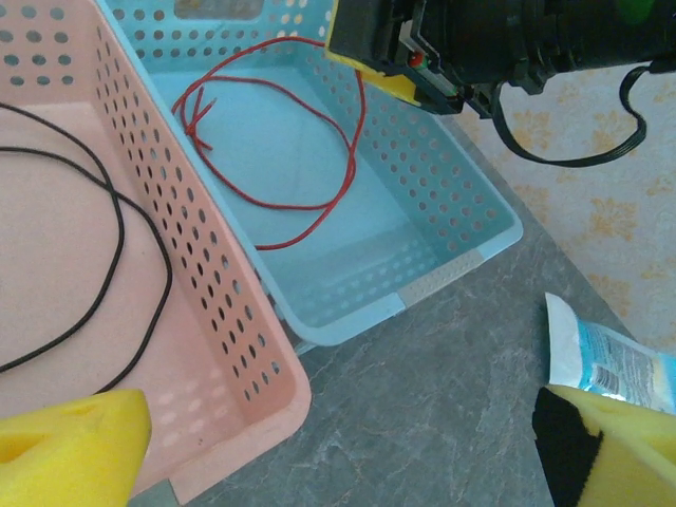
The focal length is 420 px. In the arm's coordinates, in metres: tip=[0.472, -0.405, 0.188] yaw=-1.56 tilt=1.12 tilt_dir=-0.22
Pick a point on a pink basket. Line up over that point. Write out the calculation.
Pink basket: at (219, 374)
Where the gripper would land: (248, 464)
Error right in the picture ≈ -0.005 m
Error up in the picture ≈ 0.058 m
Picture right, in the arm's axes = (cos(yaw), sin(yaw)) = (cos(-1.56), sin(-1.56)) = (0.011, -1.000)
Picture up, in the arm's axes = (-sin(yaw), cos(yaw)) = (1.000, 0.011)
Move = error right × picture right + error up × picture up = -0.005 × (0.011, -1.000) + 0.058 × (1.000, 0.011) = (0.058, 0.006) m
Target = tip + move = (0.472, -0.405) + (0.058, 0.006) = (0.530, -0.399) m
Length of the move = √(0.058² + 0.006²) = 0.058 m
Lined up before moving (within 0.02 m)? 0.058 ≥ 0.02, so no
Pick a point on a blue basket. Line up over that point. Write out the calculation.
Blue basket: at (420, 217)
Where the gripper would land: (248, 464)
Error right in the picture ≈ 0.145 m
Error up in the picture ≈ 0.217 m
Picture right, in the arm's axes = (cos(yaw), sin(yaw)) = (cos(-1.56), sin(-1.56)) = (0.011, -1.000)
Picture up, in the arm's axes = (-sin(yaw), cos(yaw)) = (1.000, 0.011)
Move = error right × picture right + error up × picture up = 0.145 × (0.011, -1.000) + 0.217 × (1.000, 0.011) = (0.219, -0.143) m
Target = tip + move = (0.472, -0.405) + (0.219, -0.143) = (0.691, -0.548) m
Length of the move = √(0.219² + (-0.143)²) = 0.262 m
Lined up before moving (within 0.02 m)? 0.262 ≥ 0.02, so no
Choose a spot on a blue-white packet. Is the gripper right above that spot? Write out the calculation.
Blue-white packet: at (593, 358)
Where the gripper would land: (248, 464)
Error right in the picture ≈ 0.305 m
Error up in the picture ≈ 0.108 m
Picture right, in the arm's axes = (cos(yaw), sin(yaw)) = (cos(-1.56), sin(-1.56)) = (0.011, -1.000)
Picture up, in the arm's axes = (-sin(yaw), cos(yaw)) = (1.000, 0.011)
Move = error right × picture right + error up × picture up = 0.305 × (0.011, -1.000) + 0.108 × (1.000, 0.011) = (0.111, -0.304) m
Target = tip + move = (0.472, -0.405) + (0.111, -0.304) = (0.583, -0.709) m
Length of the move = √(0.111² + (-0.304)²) = 0.324 m
Lined up (within 0.02 m)? 0.324 ≥ 0.02, so no
